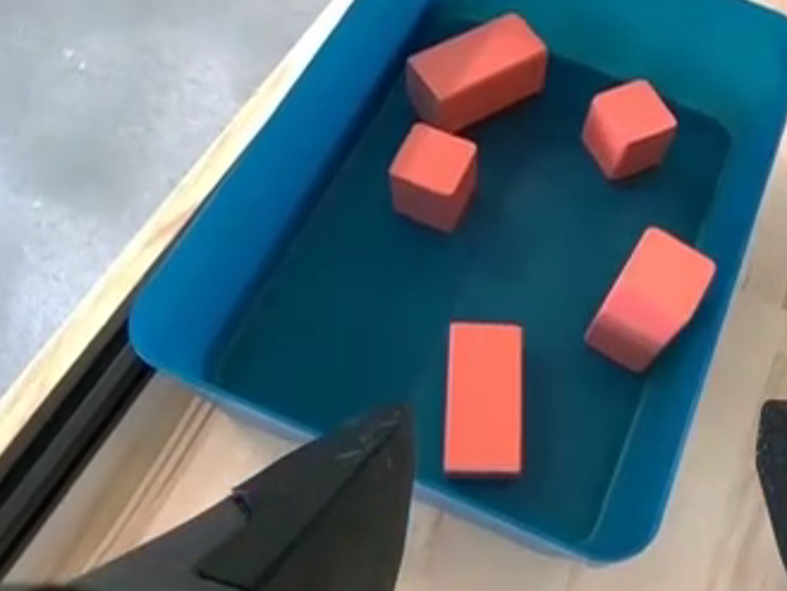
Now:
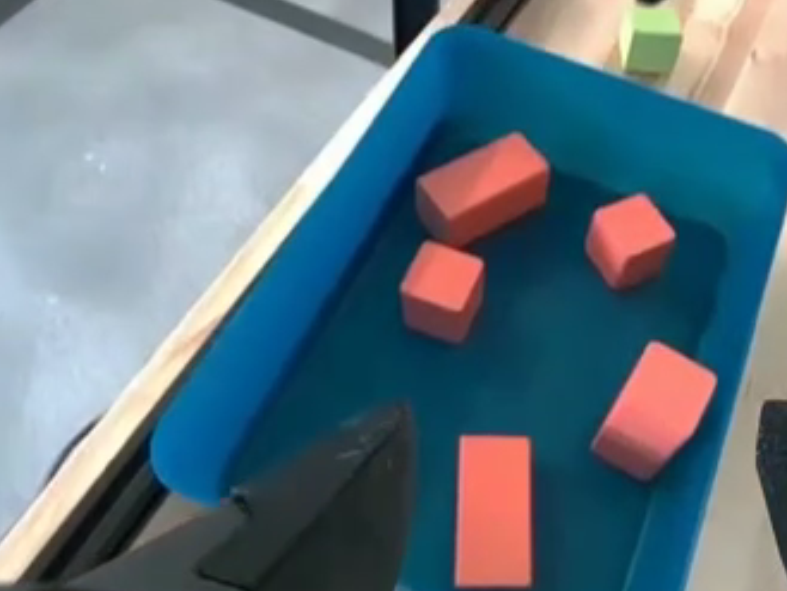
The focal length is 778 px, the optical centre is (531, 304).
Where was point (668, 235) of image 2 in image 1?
[669, 123]
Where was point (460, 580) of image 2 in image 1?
[449, 465]
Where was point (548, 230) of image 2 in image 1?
[544, 118]
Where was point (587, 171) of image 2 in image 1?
[586, 55]
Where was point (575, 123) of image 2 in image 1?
[575, 2]
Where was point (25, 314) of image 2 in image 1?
[8, 217]
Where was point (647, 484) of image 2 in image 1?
[640, 375]
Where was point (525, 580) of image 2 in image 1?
[514, 465]
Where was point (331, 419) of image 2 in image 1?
[318, 305]
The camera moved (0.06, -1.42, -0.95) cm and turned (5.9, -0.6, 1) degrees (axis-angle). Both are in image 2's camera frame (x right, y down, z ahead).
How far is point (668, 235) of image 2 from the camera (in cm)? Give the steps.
Match in image 1: (669, 123)
Lens distortion: small
Corrected for the turn = (669, 123) rotated by (-5.9, 0.6, -1) degrees = (672, 203)
Disparity in y = 203 - 235 = -32 px
Pixels from centre = 203 - 304 = -101 px
Depth = (focal length × move down - pixels from centre × move ahead) / disparity = (778 × (-1.42) - (-101) × (-0.95)) / (-32) = (-1104.76 - 95.95) / (-32) = -1200.71 / (-32) = 37.5 cm
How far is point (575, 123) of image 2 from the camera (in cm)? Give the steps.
Match in image 1: (575, 2)
Lens distortion: small
Corrected for the turn = (575, 2) rotated by (-5.9, 0.6, -1) degrees = (577, 90)
Disparity in y = 90 - 123 = -33 px
Pixels from centre = 90 - 304 = -214 px
Depth = (focal length × move down - pixels from centre × move ahead) / disparity = (778 × (-1.42) - (-214) × (-0.95)) / (-33) = (-1104.76 - 203.3) / (-33) = -1308.06 / (-33) = 39.6 cm
